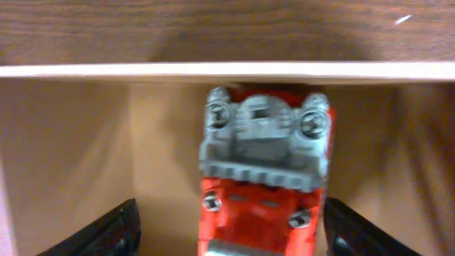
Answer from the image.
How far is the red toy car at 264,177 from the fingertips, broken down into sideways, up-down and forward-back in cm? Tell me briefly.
Go 1.7 cm to the right, 0.9 cm up and 1.2 cm forward.

